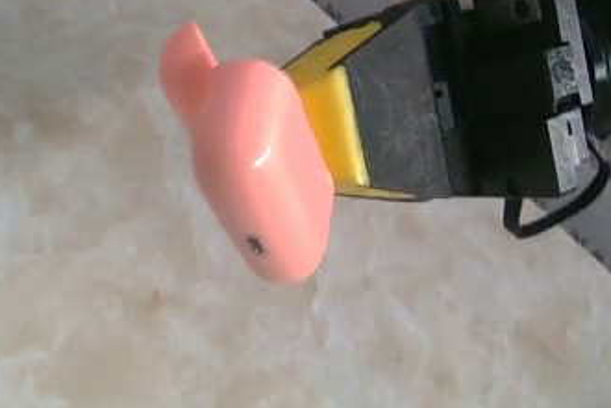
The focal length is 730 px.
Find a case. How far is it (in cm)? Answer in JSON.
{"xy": [258, 167], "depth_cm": 15.6}
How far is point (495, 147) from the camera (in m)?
0.23
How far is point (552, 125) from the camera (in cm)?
21.3
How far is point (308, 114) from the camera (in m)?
0.21
